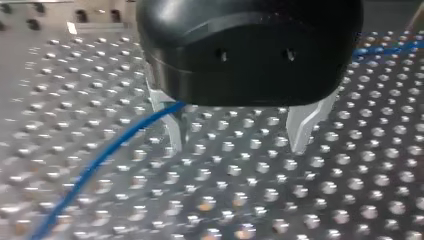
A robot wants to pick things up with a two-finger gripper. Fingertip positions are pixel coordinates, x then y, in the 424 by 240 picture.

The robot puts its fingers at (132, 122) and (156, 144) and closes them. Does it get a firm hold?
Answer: Yes

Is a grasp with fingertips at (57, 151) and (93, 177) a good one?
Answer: No

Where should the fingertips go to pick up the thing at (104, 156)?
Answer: [[125, 126], [150, 148]]

